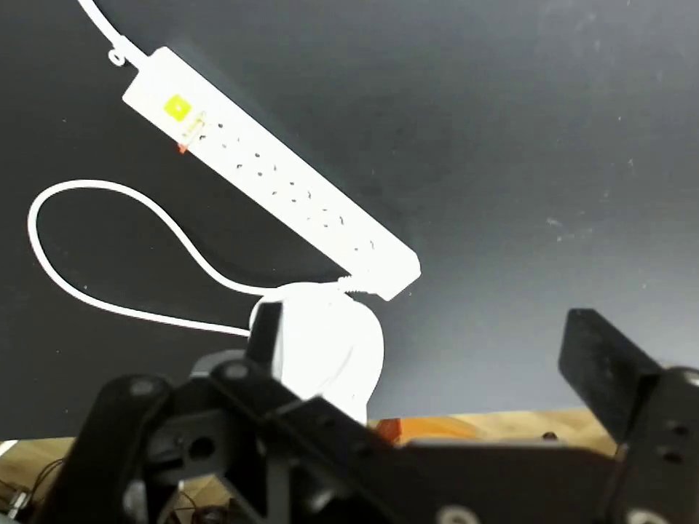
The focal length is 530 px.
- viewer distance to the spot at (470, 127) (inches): 20.1
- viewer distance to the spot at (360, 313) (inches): 22.1
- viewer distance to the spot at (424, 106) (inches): 19.6
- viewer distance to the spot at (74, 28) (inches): 17.8
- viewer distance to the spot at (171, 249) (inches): 22.7
